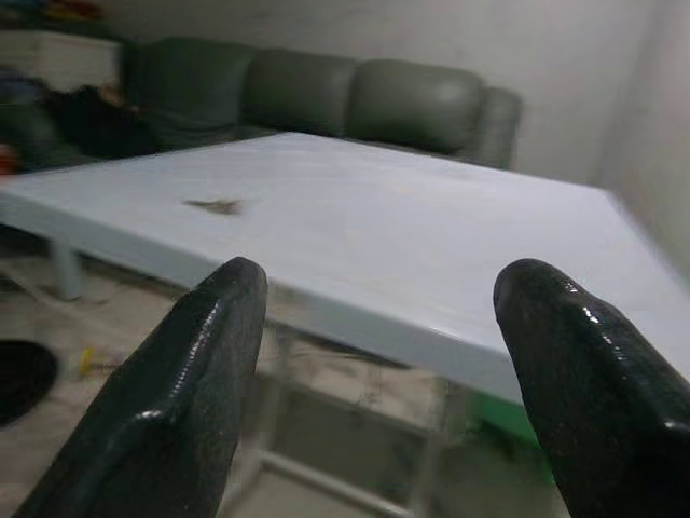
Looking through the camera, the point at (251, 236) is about 0.444 meters away.
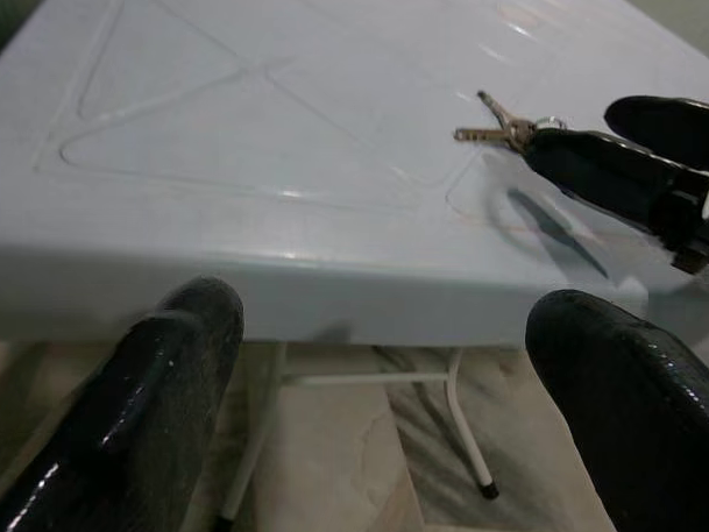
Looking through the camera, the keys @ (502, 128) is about 0.263 meters away.
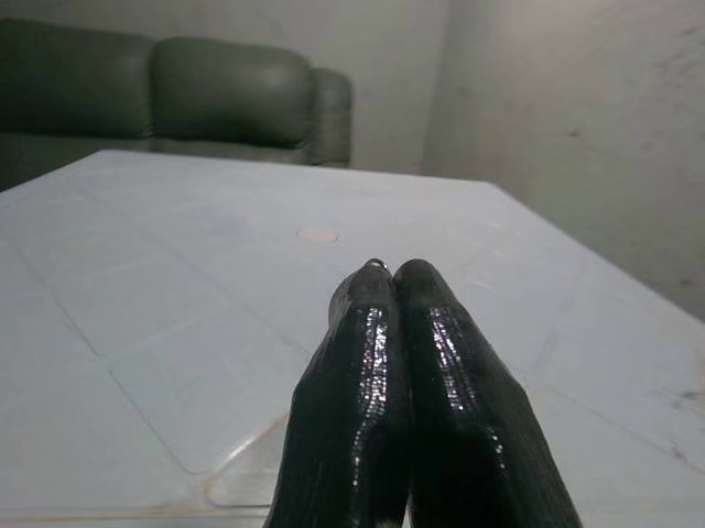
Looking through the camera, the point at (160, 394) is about 0.249 meters away.
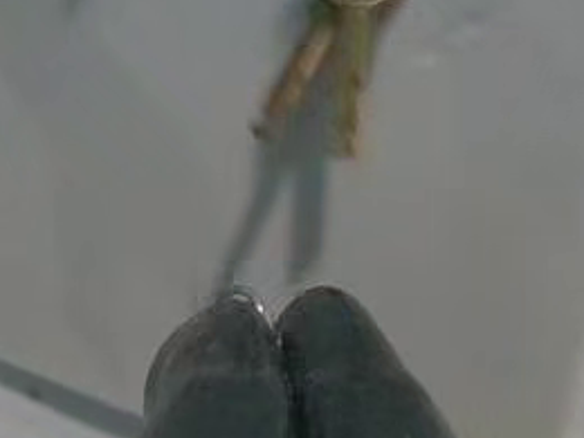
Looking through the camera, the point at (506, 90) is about 0.189 meters away.
